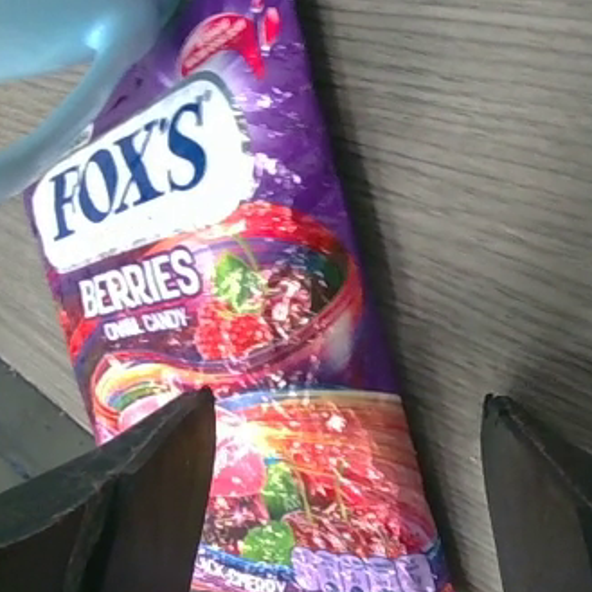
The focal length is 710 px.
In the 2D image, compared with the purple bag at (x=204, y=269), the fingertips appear lower.
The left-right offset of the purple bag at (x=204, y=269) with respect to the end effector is 33 millimetres to the left.
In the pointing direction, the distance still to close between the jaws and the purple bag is 33 millimetres.
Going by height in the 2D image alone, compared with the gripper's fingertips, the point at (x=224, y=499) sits lower.
